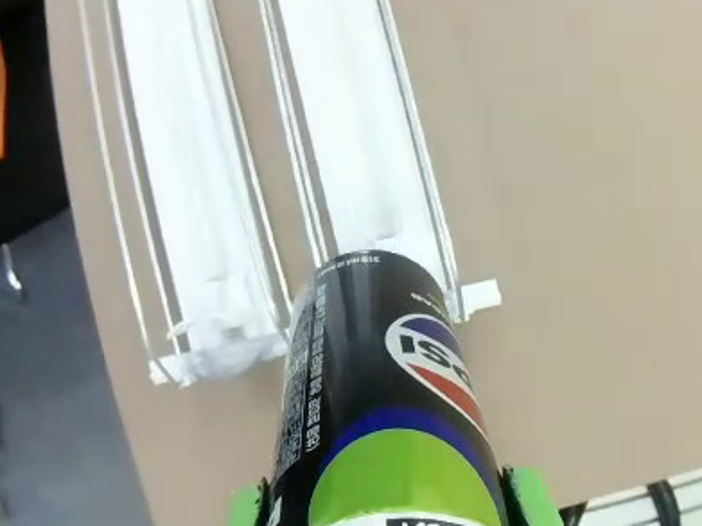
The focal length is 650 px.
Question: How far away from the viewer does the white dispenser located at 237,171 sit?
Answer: 43.8cm

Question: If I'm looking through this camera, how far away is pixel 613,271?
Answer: 43.2cm

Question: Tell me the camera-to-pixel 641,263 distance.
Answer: 43.1cm

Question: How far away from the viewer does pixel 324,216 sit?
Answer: 43.9cm

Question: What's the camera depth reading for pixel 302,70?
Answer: 43.4cm

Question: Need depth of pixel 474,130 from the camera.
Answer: 43.5cm

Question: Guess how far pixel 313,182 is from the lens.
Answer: 43.9cm

